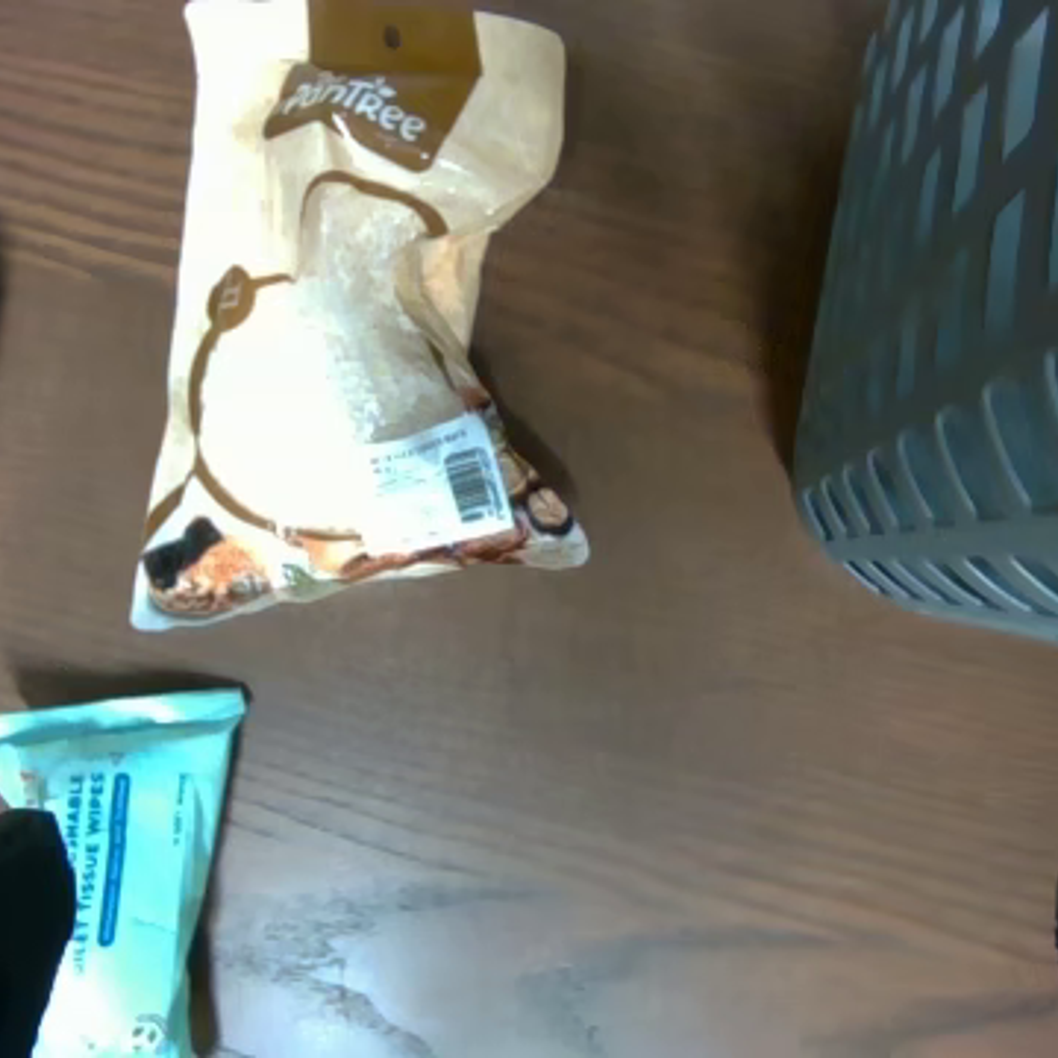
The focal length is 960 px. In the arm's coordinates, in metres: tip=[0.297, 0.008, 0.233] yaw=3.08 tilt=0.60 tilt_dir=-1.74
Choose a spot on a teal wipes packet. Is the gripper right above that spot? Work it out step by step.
Teal wipes packet: at (119, 762)
Spot straight below the gripper: (462, 718)
Gap right in the image ~ -0.107 m
Gap up in the image ~ -0.013 m
Image right, in the arm's axes = (cos(yaw), sin(yaw)) = (cos(3.08), sin(3.08)) = (-0.998, 0.062)
Image up, in the arm's axes = (-sin(yaw), cos(yaw)) = (-0.062, -0.998)
Move = gap right * image right + gap up * image up = -0.107 * (-0.998, 0.062) + (-0.013) * (-0.062, -0.998) = (0.108, 0.006) m
Goal = tip + move = (0.297, 0.008) + (0.108, 0.006) = (0.405, 0.014) m
Distance to move = sqrt(0.108**2 + 0.006**2) = 0.108 m
Lined up (within 0.02 m)? 0.108 >= 0.02, so no
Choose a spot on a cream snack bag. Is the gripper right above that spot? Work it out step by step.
Cream snack bag: at (342, 471)
Spot straight below the gripper: (462, 718)
Gap right in the image ~ -0.042 m
Gap up in the image ~ 0.082 m
Image right, in the arm's axes = (cos(yaw), sin(yaw)) = (cos(3.08), sin(3.08)) = (-0.998, 0.062)
Image up, in the arm's axes = (-sin(yaw), cos(yaw)) = (-0.062, -0.998)
Move = gap right * image right + gap up * image up = -0.042 * (-0.998, 0.062) + 0.082 * (-0.062, -0.998) = (0.037, -0.084) m
Goal = tip + move = (0.297, 0.008) + (0.037, -0.084) = (0.334, -0.076) m
Distance to move = sqrt(0.037**2 + (-0.084)**2) = 0.092 m
Lined up (within 0.02 m)? 0.092 >= 0.02, so no
